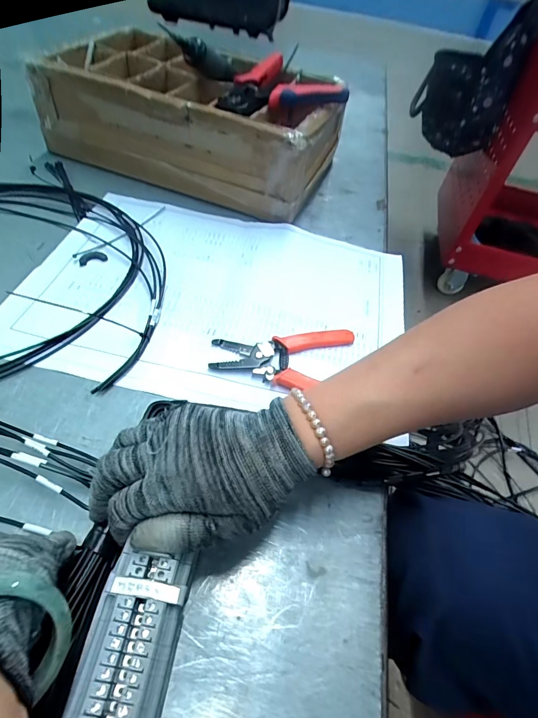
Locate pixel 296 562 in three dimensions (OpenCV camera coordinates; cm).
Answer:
(2.0, 14.7, 28.4)

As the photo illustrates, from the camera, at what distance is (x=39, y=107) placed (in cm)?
55.9

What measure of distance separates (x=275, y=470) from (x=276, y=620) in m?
0.107

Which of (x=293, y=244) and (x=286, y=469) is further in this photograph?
(x=293, y=244)

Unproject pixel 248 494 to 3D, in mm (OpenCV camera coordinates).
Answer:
(-12, 80, 230)

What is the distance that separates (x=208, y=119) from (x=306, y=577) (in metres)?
0.518

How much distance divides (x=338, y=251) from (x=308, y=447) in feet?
1.190

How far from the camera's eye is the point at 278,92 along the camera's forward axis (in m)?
0.520

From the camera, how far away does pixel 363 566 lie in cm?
28.6

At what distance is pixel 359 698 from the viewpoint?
23.9 cm

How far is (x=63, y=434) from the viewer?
326 mm

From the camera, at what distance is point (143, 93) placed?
0.502m

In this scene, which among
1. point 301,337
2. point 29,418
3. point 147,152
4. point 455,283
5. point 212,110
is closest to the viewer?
point 29,418

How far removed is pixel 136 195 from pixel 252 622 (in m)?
0.551

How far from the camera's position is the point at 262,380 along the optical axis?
1.246ft

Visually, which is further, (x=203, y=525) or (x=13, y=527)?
(x=13, y=527)

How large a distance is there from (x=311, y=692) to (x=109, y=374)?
0.293 m

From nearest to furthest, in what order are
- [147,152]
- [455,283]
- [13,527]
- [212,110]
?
[13,527], [212,110], [147,152], [455,283]

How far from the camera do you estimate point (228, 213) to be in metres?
0.555

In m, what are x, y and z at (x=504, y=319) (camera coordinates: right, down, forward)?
(0.145, -0.024, 0.242)

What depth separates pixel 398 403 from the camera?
24.5 centimetres

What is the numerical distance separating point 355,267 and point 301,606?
39.8 cm

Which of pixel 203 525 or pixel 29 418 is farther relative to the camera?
pixel 29 418
